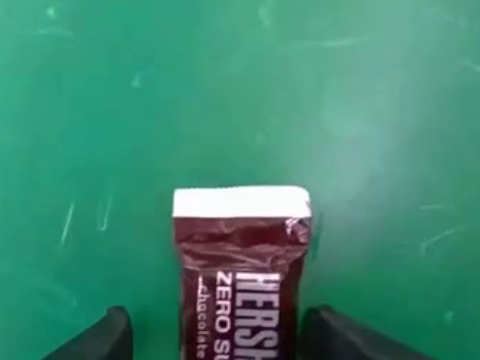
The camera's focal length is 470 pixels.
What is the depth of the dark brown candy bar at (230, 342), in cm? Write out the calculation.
Real span ≈ 2.5 cm
Edges: (182, 341), (294, 344)
Span in pixels = √((294 - 182)² + (344 - 341)²) = 112 px
Distance = focal length · real span / span in pixels = 470 · 2.5 / 112 = 10.5 cm
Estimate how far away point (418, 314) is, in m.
0.109
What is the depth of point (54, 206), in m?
0.116
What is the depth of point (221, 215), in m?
0.106
